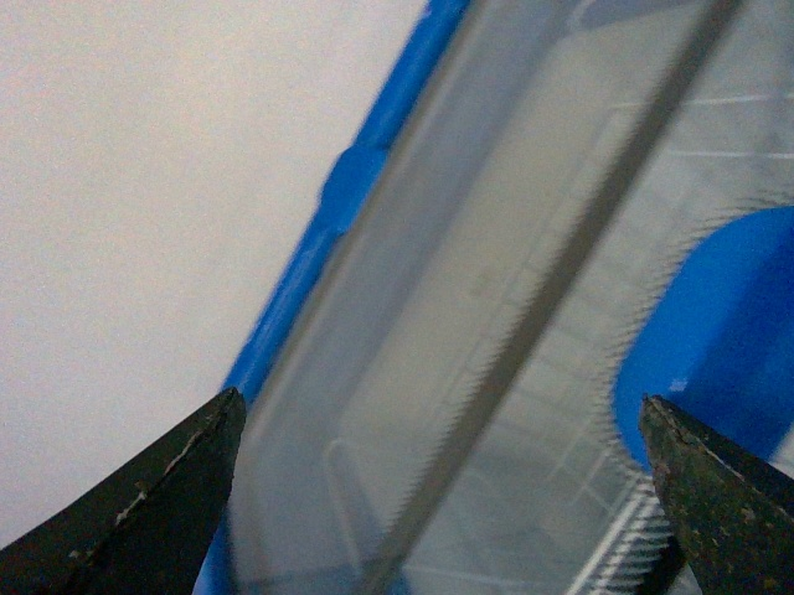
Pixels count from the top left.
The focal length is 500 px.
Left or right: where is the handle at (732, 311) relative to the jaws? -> right
